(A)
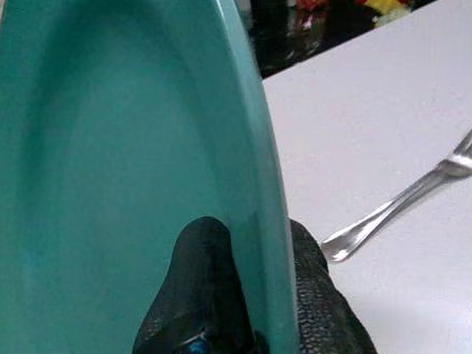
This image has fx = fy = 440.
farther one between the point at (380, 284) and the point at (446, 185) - The point at (446, 185)
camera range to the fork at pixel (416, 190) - 0.356 metres
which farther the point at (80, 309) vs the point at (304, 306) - The point at (80, 309)
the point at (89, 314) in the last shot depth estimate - 0.163 metres
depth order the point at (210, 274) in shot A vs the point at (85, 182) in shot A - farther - The point at (85, 182) in shot A
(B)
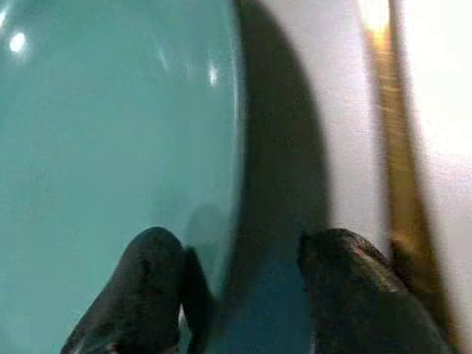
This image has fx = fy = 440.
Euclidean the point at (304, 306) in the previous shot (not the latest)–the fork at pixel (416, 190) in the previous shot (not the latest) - 0.318 metres
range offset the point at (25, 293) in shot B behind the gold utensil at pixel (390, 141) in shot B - 0.068 metres
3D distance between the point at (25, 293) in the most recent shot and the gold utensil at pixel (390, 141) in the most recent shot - 0.144 metres
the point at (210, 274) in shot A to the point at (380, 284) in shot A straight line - 0.245 metres
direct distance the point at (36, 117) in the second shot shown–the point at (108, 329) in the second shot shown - 0.138 metres
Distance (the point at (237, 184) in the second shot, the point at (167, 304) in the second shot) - 0.029 metres
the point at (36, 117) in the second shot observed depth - 0.176 metres
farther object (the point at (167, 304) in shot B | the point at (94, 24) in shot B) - The point at (94, 24) in shot B
